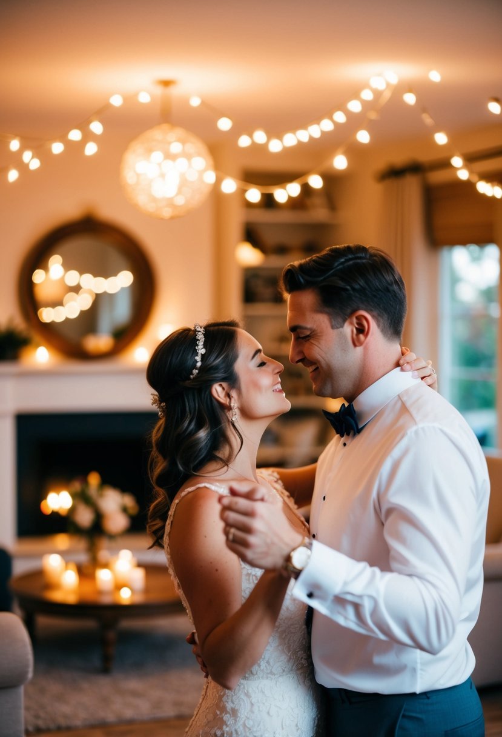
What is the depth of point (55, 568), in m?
4.566
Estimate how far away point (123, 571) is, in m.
4.582
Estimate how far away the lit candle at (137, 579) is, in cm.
446.1
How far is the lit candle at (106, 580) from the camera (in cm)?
443.4
